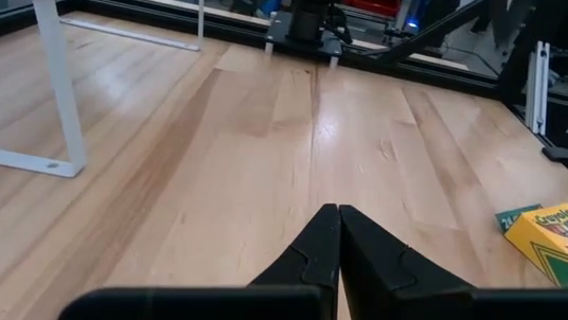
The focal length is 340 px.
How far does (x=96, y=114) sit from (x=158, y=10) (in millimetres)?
320

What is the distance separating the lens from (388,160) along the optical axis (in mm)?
355

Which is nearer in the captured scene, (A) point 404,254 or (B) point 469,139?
(A) point 404,254

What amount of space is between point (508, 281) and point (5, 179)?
1.216 ft

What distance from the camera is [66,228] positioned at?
22.6 cm

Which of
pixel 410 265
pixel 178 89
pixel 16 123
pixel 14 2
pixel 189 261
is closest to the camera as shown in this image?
pixel 410 265

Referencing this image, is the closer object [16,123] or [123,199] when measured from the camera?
[123,199]

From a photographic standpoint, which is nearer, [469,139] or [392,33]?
[469,139]

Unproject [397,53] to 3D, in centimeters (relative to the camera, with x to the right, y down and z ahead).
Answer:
(18.9, -17.6, 55.5)

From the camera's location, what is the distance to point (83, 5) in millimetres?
560

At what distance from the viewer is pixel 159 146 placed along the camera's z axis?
0.31 m

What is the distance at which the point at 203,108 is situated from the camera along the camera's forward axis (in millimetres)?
379

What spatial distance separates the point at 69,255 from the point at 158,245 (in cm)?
4.9

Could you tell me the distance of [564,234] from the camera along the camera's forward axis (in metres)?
0.26

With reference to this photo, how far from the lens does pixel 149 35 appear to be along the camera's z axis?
52.8 centimetres

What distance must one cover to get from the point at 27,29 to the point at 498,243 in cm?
60.1

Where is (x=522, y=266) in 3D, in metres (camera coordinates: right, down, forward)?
(0.191, 0.085, 0.258)

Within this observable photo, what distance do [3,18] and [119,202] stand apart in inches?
13.98

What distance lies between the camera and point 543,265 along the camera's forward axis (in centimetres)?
25.5

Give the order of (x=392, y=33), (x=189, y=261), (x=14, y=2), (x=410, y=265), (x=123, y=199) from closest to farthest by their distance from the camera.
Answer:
(x=410, y=265), (x=189, y=261), (x=123, y=199), (x=14, y=2), (x=392, y=33)

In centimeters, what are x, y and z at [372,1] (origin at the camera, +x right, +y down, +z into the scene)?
(91.0, -162.5, 346.3)

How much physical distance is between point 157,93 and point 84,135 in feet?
0.34

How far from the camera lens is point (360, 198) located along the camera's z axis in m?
0.30
